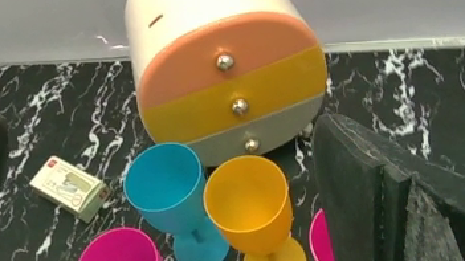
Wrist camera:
[request] Quick check: width of the small box @ (x=61, y=182) (mm)?
[reply] 56
[request] The blue goblet @ (x=164, y=179) or the small box @ (x=61, y=182): which one is farther away from the camera?
[reply] small box
[request] How far off is the small box @ (x=61, y=182) from the blue goblet @ (x=164, y=179) (mm)?
[reply] 224
